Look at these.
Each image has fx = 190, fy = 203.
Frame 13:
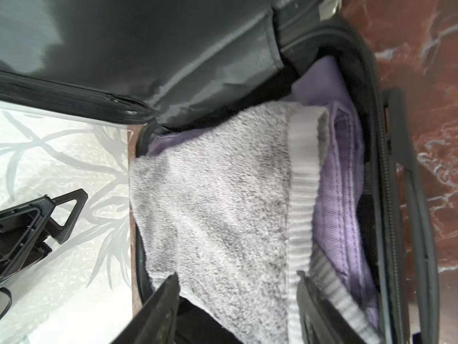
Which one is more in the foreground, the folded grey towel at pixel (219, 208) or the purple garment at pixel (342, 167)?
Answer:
The purple garment
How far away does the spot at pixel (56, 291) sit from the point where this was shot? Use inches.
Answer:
22.8 inches
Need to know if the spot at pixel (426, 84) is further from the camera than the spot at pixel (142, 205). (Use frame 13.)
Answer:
No
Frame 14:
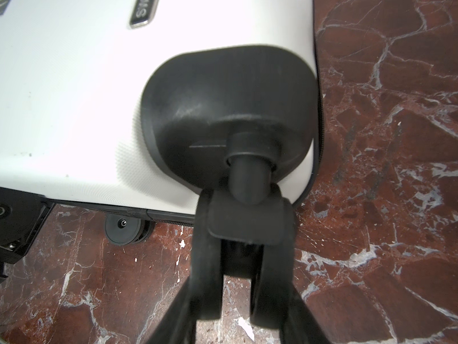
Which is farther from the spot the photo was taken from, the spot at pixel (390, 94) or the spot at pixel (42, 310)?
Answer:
The spot at pixel (42, 310)
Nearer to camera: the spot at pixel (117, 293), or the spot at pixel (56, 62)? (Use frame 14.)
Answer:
The spot at pixel (56, 62)
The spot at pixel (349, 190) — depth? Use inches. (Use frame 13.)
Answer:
5.3 inches
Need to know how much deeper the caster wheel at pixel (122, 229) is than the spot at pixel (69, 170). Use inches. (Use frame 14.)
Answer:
7.0 inches
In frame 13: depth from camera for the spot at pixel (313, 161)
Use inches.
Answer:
4.6 inches
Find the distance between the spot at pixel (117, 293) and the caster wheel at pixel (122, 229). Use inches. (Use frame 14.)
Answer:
4.0 inches
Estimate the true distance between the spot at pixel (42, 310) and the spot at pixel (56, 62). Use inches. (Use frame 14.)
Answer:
16.4 inches
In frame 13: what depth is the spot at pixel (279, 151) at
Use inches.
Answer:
5.1 inches
